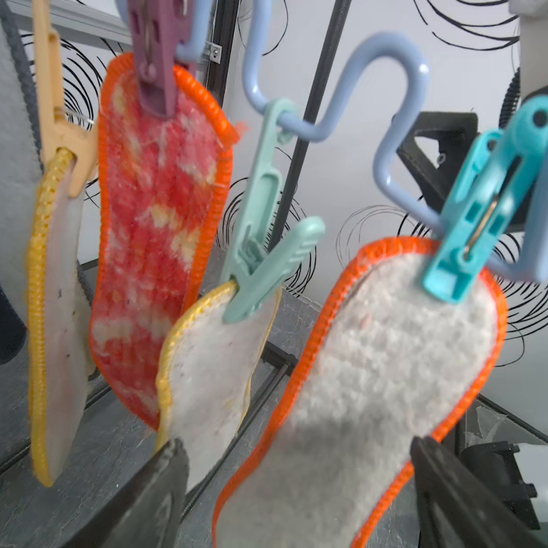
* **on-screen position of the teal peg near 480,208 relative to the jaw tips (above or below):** above
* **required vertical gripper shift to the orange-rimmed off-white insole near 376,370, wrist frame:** 16 mm up
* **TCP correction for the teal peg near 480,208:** 52 mm to the right; 65 mm up
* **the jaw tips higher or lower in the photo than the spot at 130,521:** higher
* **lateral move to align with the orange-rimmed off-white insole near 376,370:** 26 mm to the right
